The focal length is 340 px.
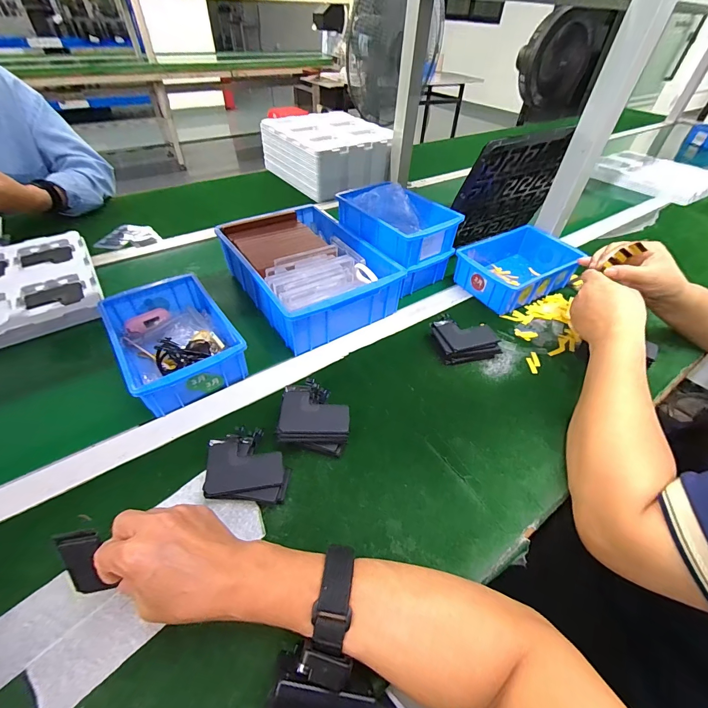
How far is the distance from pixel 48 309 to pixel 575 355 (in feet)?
2.617

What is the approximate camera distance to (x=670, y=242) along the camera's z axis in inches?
31.52

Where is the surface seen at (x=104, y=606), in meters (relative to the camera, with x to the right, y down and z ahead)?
(-0.206, 0.209, 0.280)

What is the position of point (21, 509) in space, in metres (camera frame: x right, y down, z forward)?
(-0.323, 0.151, 0.330)

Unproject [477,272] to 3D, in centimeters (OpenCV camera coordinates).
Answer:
(20.9, -13.8, 57.3)

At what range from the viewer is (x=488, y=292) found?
0.572m

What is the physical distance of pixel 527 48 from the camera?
1.408 m

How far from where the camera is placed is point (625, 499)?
30.9 cm

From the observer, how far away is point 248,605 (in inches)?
9.36

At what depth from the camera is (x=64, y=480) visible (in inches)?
13.64

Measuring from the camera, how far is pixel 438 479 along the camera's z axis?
1.212ft

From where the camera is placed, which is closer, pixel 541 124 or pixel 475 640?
pixel 475 640

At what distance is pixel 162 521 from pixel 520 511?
13.01 inches

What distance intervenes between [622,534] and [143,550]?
395mm

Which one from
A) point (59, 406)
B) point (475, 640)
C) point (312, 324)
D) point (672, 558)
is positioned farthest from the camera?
point (59, 406)

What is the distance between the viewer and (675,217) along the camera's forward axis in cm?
87.9

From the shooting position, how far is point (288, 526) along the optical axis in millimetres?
333

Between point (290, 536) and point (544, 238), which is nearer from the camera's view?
point (290, 536)

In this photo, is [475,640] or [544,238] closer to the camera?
[475,640]

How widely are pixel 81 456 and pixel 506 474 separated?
46.1cm

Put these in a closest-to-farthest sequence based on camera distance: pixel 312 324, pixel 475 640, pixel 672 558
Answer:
1. pixel 475 640
2. pixel 672 558
3. pixel 312 324

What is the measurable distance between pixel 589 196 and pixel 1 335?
1460mm

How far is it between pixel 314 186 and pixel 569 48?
54.90 inches
